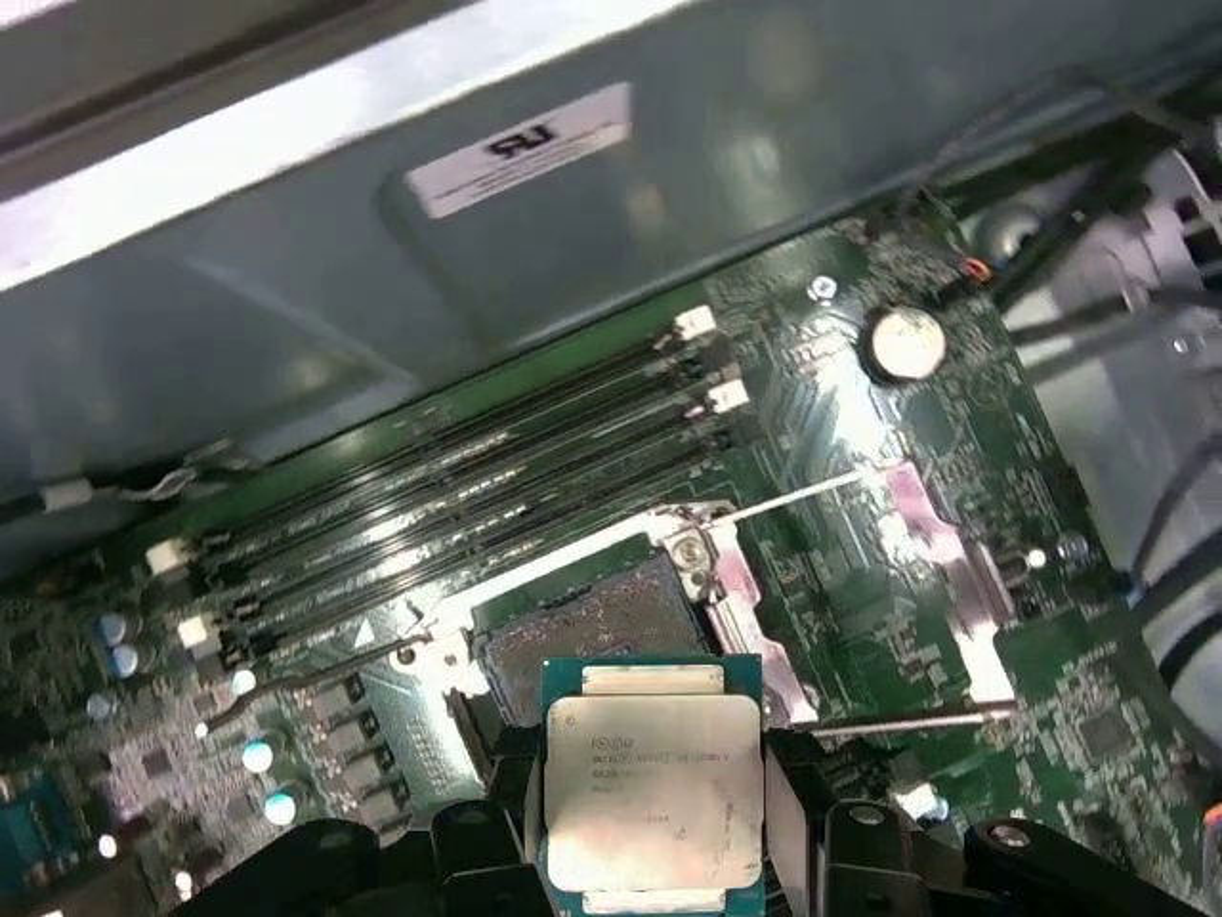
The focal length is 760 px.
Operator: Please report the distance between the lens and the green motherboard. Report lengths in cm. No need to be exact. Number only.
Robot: 21
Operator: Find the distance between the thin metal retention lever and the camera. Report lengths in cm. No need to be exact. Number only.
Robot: 21
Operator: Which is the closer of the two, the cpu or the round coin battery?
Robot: cpu
